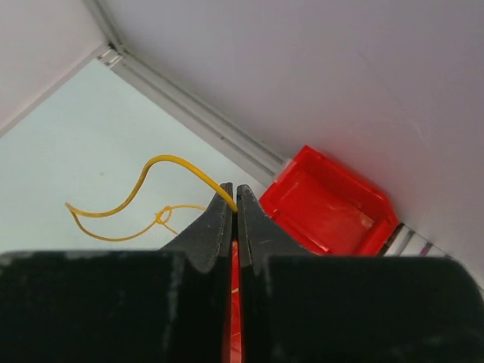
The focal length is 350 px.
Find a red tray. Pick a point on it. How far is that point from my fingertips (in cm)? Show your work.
Where the fingertips would meet: at (235, 192), depth ≈ 14.9 cm
Red tray: at (336, 213), depth ≈ 56.6 cm
Ahead = object depth − fingertip depth = 56.6 − 14.9 = 41.7 cm
Right of the fingertips ≈ 16.3 cm
Down from the fingertips ≈ 8.2 cm
Straight-line distance = √(ahead² + right² + down²) = √(41.7² + 16.3² + 8.2²) = 45.5 cm
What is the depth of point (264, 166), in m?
0.643
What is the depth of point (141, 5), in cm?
59.2
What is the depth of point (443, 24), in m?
0.255
